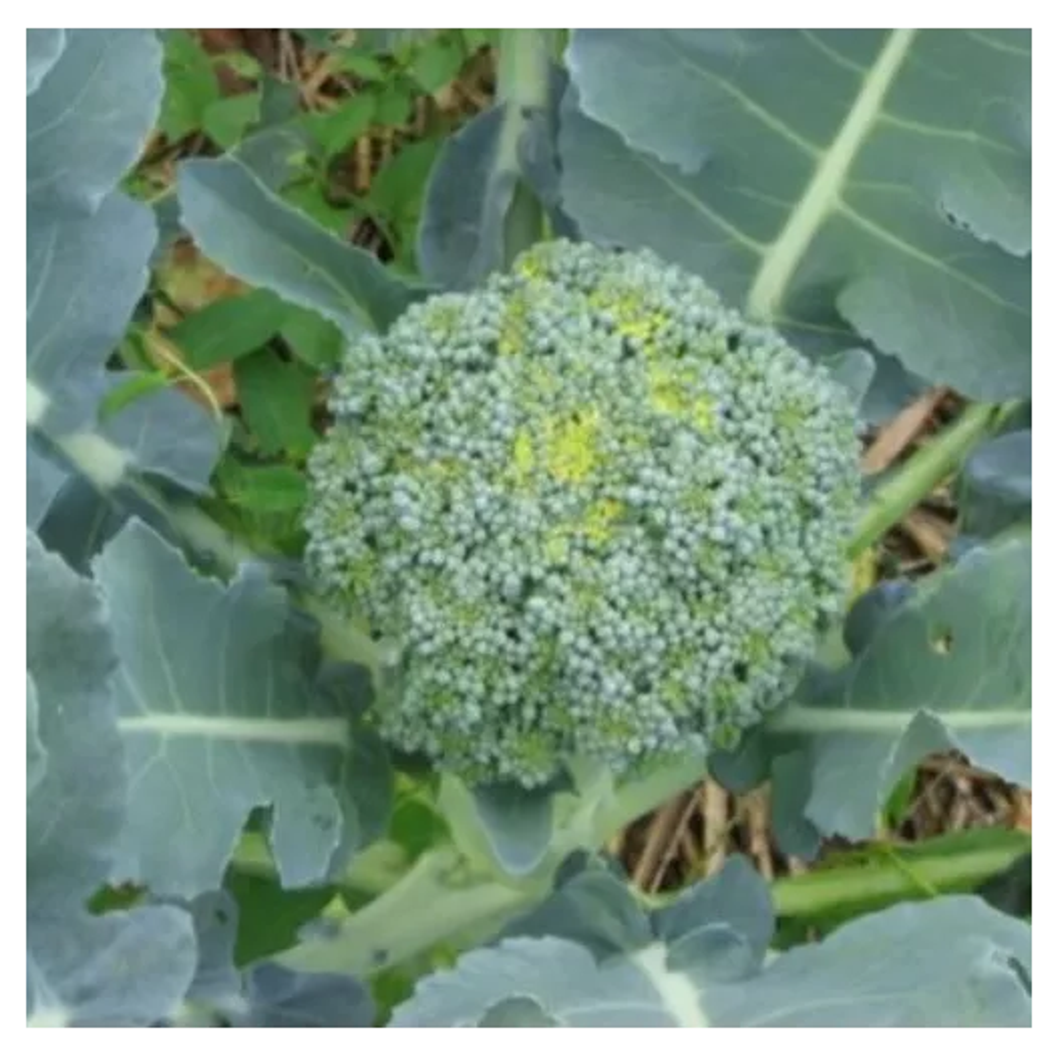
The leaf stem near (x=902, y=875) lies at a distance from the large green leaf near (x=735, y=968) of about 135 millimeters.
